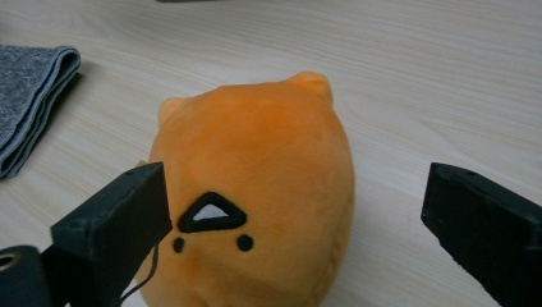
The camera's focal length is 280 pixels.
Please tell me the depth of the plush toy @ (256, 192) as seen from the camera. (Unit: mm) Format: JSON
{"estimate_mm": 116}
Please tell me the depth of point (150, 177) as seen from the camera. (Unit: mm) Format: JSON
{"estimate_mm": 77}
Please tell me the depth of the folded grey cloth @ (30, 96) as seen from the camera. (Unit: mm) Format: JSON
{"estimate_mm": 256}
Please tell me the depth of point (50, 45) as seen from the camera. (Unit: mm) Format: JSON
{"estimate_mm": 335}
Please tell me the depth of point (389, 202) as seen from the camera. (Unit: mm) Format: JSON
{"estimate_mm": 205}
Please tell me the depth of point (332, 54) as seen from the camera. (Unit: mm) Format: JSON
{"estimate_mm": 284}
